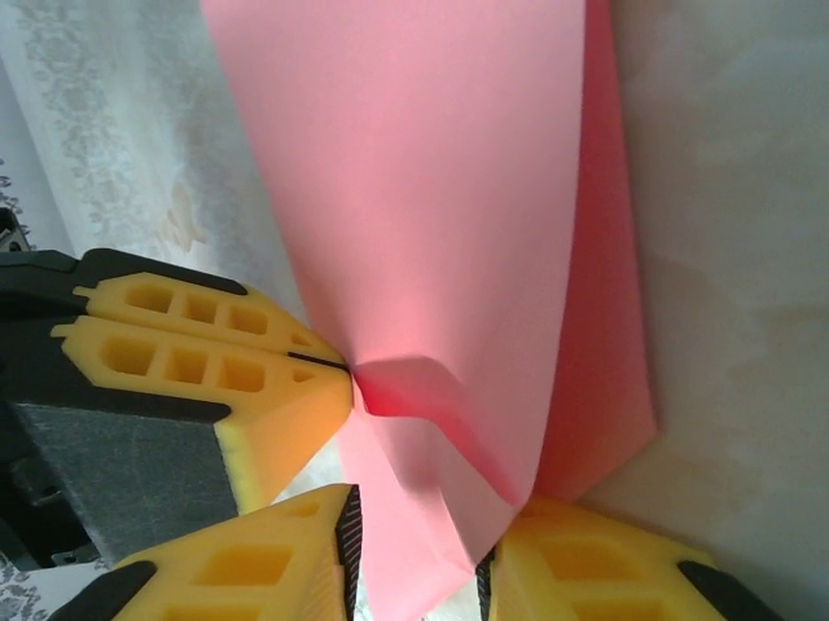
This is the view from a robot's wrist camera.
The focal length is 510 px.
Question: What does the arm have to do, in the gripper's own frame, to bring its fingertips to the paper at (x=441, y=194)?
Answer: 0.4 cm right, 5.4 cm up, 1.6 cm forward

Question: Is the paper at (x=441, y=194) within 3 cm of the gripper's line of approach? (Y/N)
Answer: N

